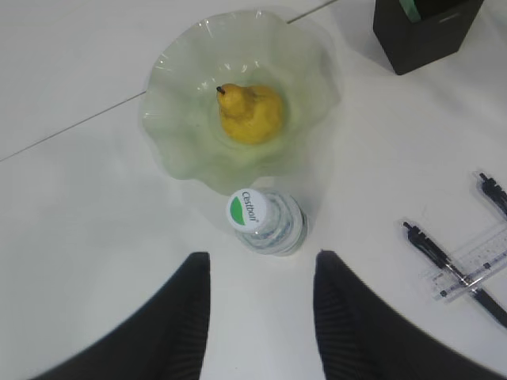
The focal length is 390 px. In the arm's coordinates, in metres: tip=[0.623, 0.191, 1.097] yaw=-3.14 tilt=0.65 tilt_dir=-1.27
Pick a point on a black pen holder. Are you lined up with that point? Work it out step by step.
Black pen holder: pixel (413, 45)
Going straight down, the gripper lands at: (320, 279)
Error right in the picture: about 0.101 m
Error up in the picture: about 0.228 m
Picture right, in the arm's axes = (cos(yaw), sin(yaw)) = (cos(-3.14), sin(-3.14)) = (-1.000, -0.002)
Picture up, in the arm's axes = (-sin(yaw), cos(yaw)) = (0.002, -1.000)
Move = error right * picture right + error up * picture up = 0.101 * (-1.000, -0.002) + 0.228 * (0.002, -1.000) = (-0.101, -0.228) m
New position = tip + move = (0.623, 0.191) + (-0.101, -0.228) = (0.522, -0.037) m
Distance to move = sqrt((-0.101)^2 + (-0.228)^2) = 0.249 m
Lined up (within 0.02 m)? 0.249 >= 0.02, so no
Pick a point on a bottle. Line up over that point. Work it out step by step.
Bottle: pixel (268, 221)
Going straight down, the gripper lands at: (320, 279)
Error right in the picture: about -0.026 m
Error up in the picture: about 0.039 m
Picture right, in the arm's axes = (cos(yaw), sin(yaw)) = (cos(-3.14), sin(-3.14)) = (-1.000, -0.002)
Picture up, in the arm's axes = (-sin(yaw), cos(yaw)) = (0.002, -1.000)
Move = error right * picture right + error up * picture up = -0.026 * (-1.000, -0.002) + 0.039 * (0.002, -1.000) = (0.026, -0.039) m
New position = tip + move = (0.623, 0.191) + (0.026, -0.039) = (0.649, 0.152) m
Distance to move = sqrt(0.026^2 + (-0.039)^2) = 0.047 m
Already lined up (within 0.02 m)? 0.047 >= 0.02, so no
